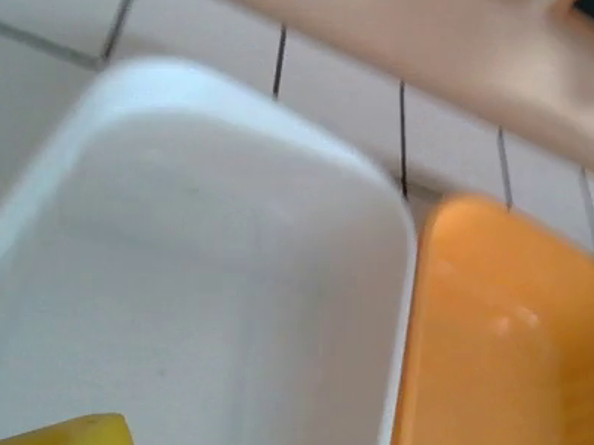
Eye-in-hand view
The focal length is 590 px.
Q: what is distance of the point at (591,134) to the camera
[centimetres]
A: 48.8
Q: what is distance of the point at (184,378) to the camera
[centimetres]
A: 26.5
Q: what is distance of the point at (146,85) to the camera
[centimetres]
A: 27.6
